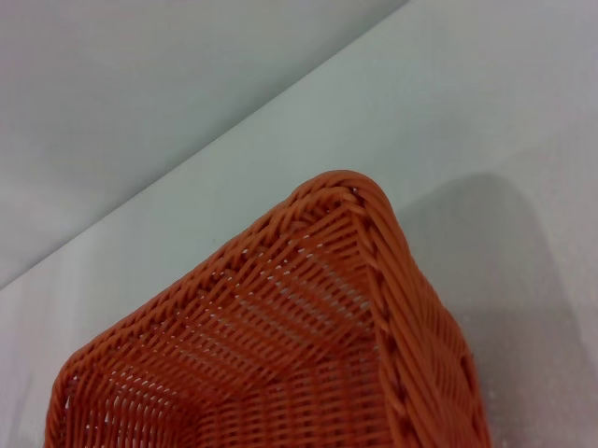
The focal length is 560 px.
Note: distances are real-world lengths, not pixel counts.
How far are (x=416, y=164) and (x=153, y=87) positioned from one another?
0.25m

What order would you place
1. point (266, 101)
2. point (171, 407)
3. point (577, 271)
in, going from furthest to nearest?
point (266, 101), point (171, 407), point (577, 271)

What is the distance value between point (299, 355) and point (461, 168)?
13.5 cm

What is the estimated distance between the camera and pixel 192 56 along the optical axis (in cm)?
44.6

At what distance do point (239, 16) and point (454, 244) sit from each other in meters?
0.24

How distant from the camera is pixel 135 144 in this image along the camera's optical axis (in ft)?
1.76

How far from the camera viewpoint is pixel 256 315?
288mm

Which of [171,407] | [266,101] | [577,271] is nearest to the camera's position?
[577,271]

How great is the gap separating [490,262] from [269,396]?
14.5cm

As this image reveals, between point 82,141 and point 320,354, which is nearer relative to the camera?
point 320,354

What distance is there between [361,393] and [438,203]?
0.11 m

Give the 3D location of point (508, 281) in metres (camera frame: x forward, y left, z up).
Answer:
(0.266, -0.095, -0.026)

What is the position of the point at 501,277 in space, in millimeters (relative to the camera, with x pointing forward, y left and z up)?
(269, -93, -25)

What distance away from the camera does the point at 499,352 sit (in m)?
0.26

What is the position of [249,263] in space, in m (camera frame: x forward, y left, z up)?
(0.259, 0.025, -0.018)

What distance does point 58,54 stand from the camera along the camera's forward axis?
1.431 ft

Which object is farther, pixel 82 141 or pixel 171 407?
pixel 82 141

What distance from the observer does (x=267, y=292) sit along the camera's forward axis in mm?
275

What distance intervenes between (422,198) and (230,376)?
0.15 meters

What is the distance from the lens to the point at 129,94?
18.87 inches

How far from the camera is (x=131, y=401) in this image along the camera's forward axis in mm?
342

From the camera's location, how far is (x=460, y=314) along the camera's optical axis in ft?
0.91
